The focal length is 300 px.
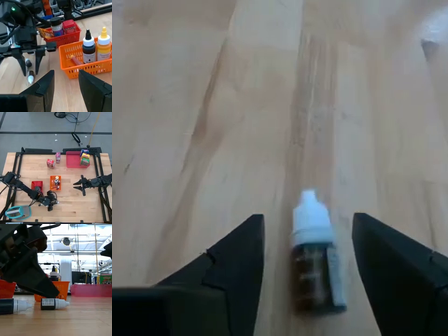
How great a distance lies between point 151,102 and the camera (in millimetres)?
152

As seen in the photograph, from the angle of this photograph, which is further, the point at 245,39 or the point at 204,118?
the point at 245,39

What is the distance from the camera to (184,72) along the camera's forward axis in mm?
167

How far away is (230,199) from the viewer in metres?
0.132

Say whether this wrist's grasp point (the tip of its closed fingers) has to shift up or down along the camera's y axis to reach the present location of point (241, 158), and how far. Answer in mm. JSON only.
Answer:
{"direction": "up", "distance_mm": 25}

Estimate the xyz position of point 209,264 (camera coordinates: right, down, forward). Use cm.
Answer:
(-1.6, 2.2, 6.8)

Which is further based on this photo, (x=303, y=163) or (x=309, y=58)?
(x=309, y=58)

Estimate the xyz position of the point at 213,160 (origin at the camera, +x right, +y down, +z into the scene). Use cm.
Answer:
(-3.1, -0.4, 14.1)

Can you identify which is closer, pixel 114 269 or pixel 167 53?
pixel 114 269

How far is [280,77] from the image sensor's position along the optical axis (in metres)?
0.179

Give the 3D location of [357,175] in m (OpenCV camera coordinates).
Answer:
(0.039, 0.004, 0.151)

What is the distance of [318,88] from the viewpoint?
18.1 centimetres

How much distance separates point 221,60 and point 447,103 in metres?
0.146

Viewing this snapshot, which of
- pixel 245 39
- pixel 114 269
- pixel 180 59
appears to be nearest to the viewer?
pixel 114 269

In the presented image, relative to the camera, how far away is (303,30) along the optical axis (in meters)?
0.210

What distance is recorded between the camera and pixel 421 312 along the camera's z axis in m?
0.064

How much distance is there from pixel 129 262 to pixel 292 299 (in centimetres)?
6.2

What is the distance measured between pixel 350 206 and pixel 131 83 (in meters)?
0.127

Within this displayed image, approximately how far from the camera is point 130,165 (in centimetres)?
13.1

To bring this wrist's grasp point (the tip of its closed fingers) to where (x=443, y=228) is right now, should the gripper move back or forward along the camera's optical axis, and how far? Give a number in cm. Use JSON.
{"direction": "forward", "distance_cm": 3.4}

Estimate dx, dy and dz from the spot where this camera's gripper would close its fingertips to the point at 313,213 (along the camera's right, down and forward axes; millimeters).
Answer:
(3, -2, 9)

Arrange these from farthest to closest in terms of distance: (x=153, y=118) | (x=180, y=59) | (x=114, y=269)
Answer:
(x=180, y=59)
(x=153, y=118)
(x=114, y=269)

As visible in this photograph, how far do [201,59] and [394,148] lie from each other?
12.1 centimetres

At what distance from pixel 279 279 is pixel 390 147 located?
0.096 m

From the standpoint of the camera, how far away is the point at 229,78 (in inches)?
6.74

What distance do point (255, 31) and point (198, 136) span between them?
0.095 meters

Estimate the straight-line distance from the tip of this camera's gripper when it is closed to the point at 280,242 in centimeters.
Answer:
2.1
